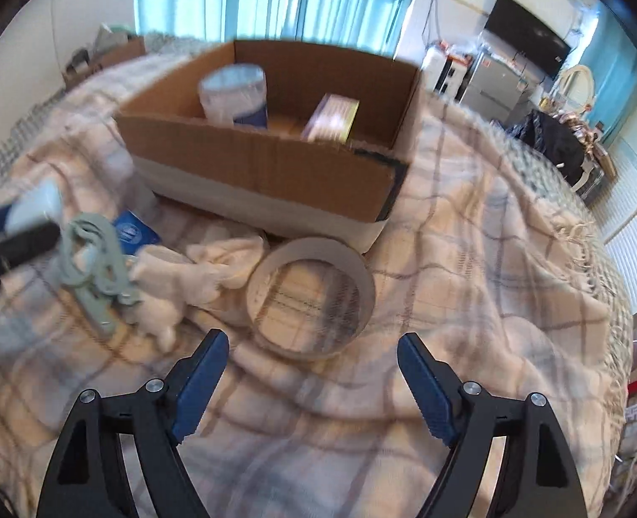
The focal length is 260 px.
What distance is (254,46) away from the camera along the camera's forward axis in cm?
21.4

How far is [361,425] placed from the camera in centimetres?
13.0

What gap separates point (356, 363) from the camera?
148mm

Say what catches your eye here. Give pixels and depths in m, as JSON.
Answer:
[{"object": "tape roll", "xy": [310, 297], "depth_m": 0.185}, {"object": "plaid blanket", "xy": [461, 243], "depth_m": 0.208}, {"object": "blue packet", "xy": [136, 234], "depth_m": 0.175}, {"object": "cream cloth", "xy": [218, 268], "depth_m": 0.145}, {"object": "white plush toy", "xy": [163, 314], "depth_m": 0.148}]

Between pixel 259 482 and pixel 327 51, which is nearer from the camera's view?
pixel 259 482

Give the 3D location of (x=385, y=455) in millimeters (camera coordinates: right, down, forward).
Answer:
(36, 103, 104)

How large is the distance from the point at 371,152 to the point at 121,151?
0.826ft

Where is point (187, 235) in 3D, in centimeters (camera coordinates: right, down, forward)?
(-11.3, -2.1, 20.4)

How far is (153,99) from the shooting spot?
0.523 feet

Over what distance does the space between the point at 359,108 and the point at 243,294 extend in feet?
0.770

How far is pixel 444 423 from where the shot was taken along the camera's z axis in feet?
0.193

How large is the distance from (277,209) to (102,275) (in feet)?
0.462

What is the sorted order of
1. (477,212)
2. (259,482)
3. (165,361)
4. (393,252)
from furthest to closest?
(477,212) > (393,252) > (165,361) > (259,482)

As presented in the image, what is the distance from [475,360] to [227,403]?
0.159 metres

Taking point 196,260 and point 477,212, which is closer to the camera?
point 196,260

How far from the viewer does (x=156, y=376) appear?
0.138m

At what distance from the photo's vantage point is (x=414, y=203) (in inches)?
8.87

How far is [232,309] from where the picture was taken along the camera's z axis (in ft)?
0.532
